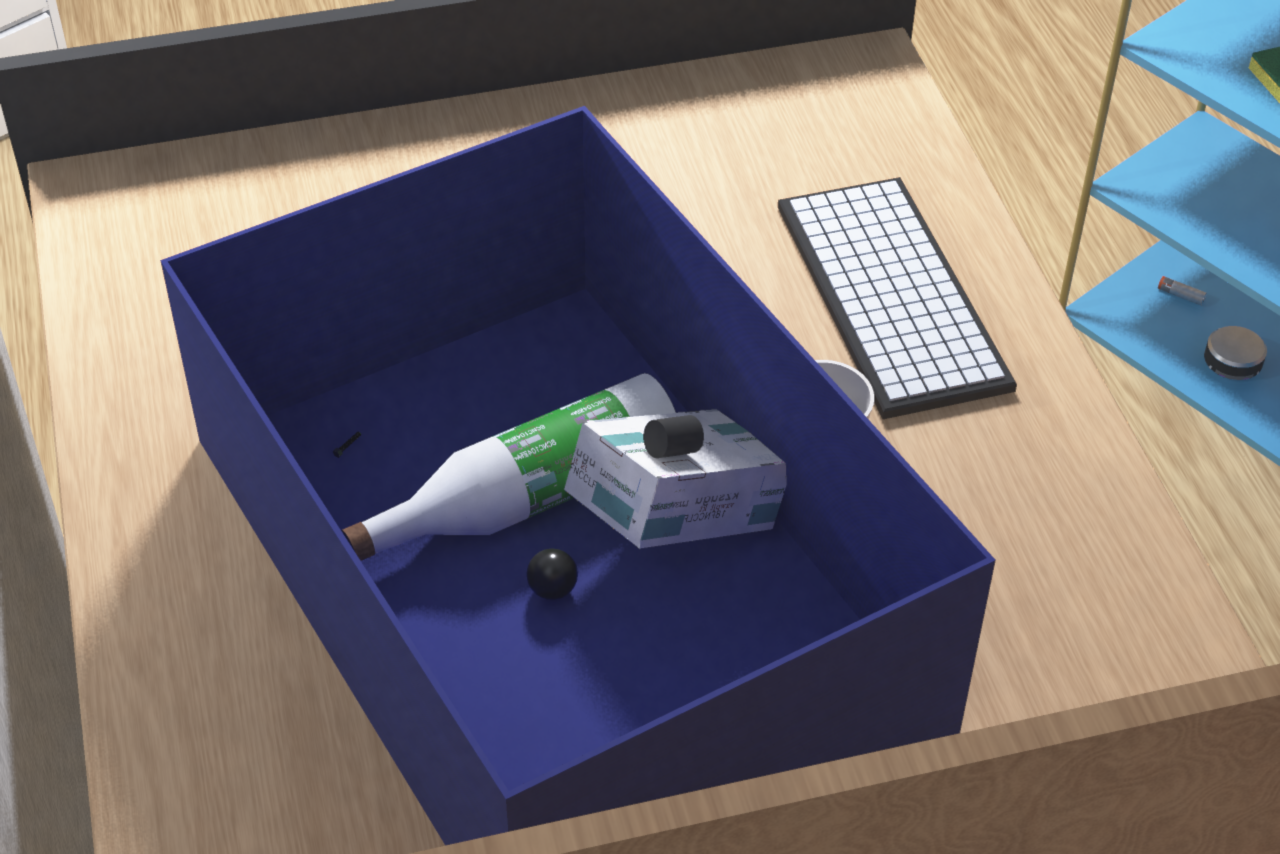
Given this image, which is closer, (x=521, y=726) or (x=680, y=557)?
(x=521, y=726)

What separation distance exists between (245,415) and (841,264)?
64.5cm

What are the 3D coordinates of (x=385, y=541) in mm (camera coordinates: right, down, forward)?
(-212, 95, 1758)

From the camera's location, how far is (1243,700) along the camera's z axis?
1.192 m

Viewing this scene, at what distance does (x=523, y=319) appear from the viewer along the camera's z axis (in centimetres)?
199.9

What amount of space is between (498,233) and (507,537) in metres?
0.288

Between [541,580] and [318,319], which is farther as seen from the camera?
[318,319]

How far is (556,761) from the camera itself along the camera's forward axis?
166.2 centimetres

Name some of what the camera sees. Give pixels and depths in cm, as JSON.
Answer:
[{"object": "bottle", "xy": [505, 473], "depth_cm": 177.3}, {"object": "cylinder", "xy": [673, 436], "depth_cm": 169.7}]

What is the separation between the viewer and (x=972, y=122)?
3.496 m

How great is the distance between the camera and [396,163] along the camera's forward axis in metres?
2.157

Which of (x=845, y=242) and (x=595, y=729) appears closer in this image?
(x=595, y=729)

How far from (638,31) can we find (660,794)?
39.47 inches

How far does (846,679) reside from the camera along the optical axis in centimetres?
152.4

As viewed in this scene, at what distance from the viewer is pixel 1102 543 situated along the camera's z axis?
5.974 feet

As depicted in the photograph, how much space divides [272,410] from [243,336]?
4.02 inches

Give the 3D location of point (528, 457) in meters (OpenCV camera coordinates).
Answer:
(-0.094, 0.026, 1.782)

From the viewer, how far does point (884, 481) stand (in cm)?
162.3
